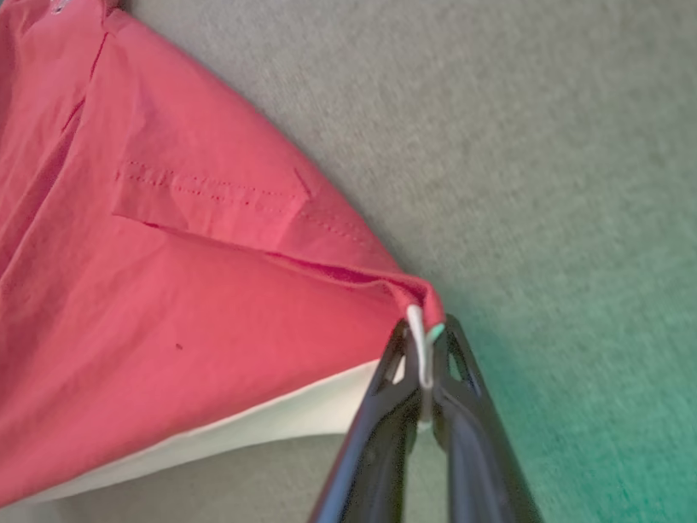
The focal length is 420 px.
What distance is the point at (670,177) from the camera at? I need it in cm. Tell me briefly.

The depth is 8.0 cm.

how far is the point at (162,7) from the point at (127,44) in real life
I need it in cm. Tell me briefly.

Best guess: 2.2 cm.

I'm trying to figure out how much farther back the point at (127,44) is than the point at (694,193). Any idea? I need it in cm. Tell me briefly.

The point at (127,44) sits 11.9 cm further back.

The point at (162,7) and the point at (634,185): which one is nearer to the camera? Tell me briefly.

The point at (634,185), by the look of it.

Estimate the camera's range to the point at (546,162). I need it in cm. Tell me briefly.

Roughly 9.7 cm.

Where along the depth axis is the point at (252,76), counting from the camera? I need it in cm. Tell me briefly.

Maybe 16.0 cm.

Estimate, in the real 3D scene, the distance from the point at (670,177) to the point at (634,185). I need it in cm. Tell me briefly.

Straight line: 0.7 cm.

